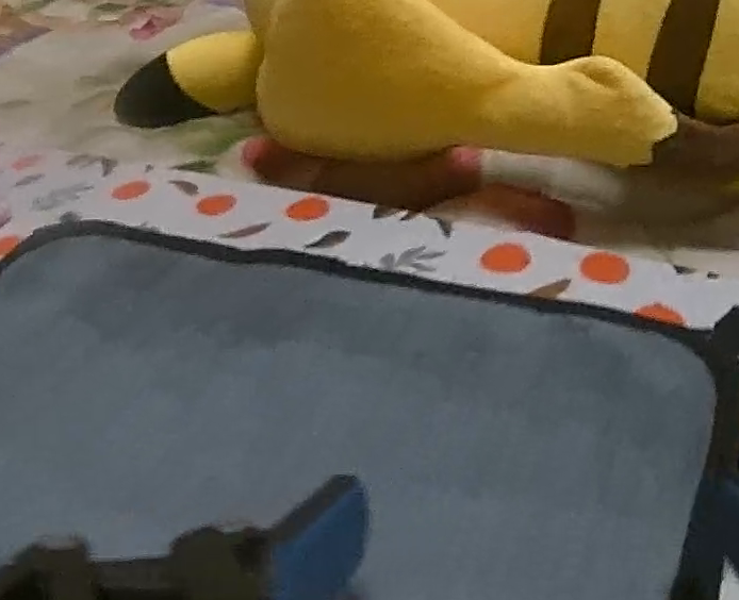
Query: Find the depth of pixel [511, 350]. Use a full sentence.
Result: The depth of pixel [511, 350] is 25.9 centimetres.
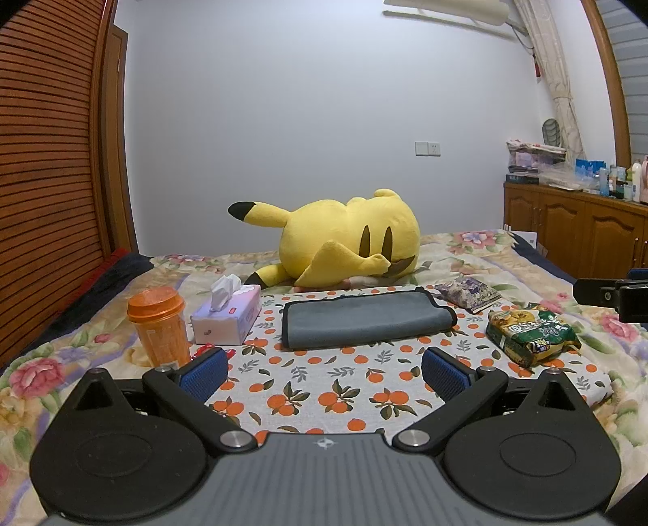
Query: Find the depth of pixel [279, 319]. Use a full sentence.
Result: The depth of pixel [279, 319] is 58.1 centimetres.
